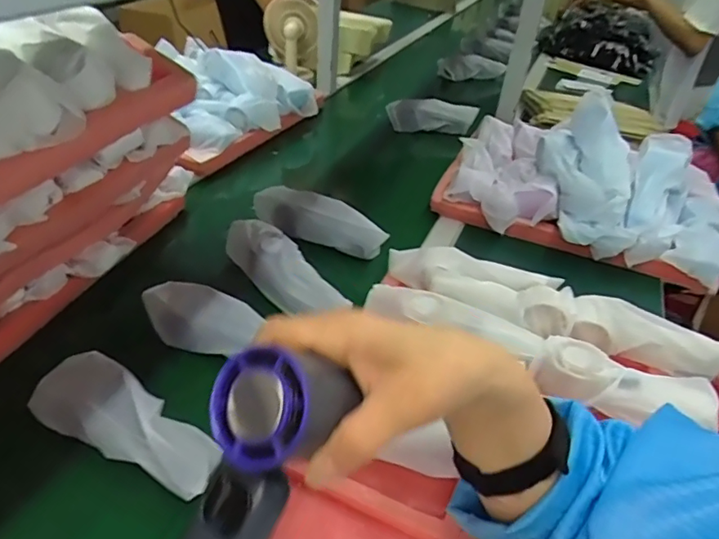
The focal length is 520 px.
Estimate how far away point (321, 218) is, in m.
0.716
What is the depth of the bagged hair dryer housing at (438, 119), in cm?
108.4
